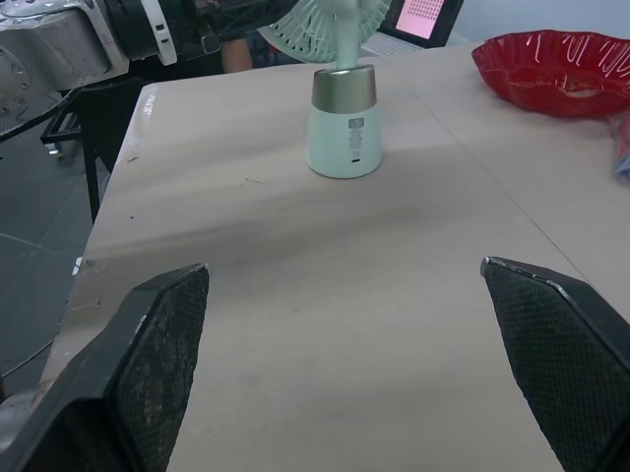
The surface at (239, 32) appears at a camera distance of 0.29 m.
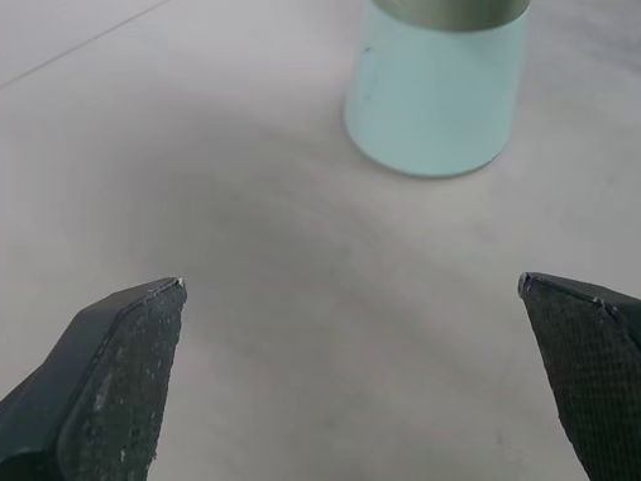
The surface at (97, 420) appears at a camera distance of 0.06 m.
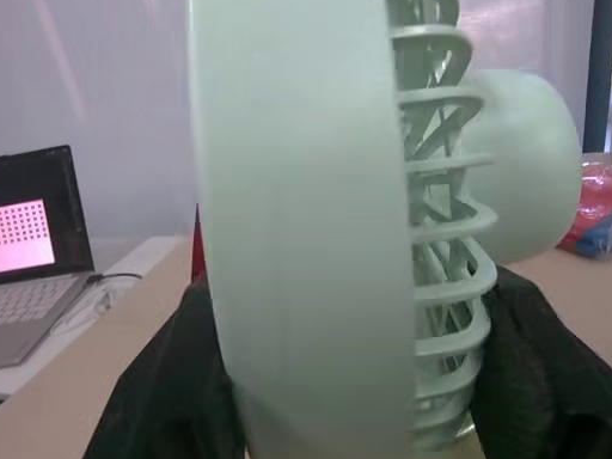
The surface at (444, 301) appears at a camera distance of 0.07 m.
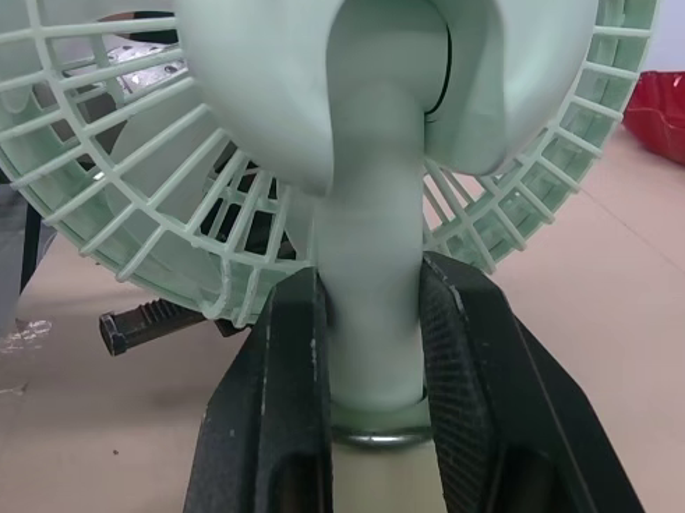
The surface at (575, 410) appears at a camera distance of 0.07 m.
